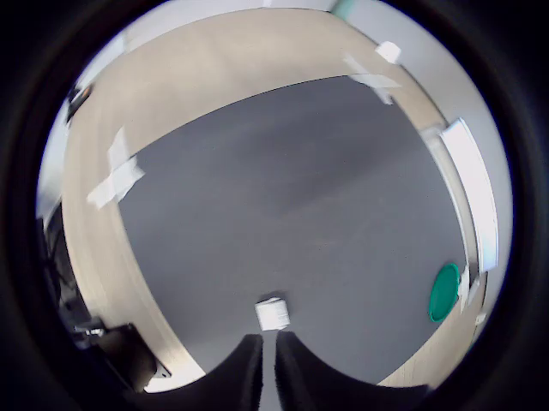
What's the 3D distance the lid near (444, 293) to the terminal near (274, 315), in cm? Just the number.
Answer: 24.5
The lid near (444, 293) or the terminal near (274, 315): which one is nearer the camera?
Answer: terminal
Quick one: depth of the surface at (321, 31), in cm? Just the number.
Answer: 31.0
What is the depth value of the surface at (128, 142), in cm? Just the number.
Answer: 20.8
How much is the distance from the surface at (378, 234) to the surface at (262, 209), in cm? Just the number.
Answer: 11.9
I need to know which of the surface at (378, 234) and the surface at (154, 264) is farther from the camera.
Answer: surface at (378, 234)
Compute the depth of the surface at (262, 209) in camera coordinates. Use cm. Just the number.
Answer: 21.5
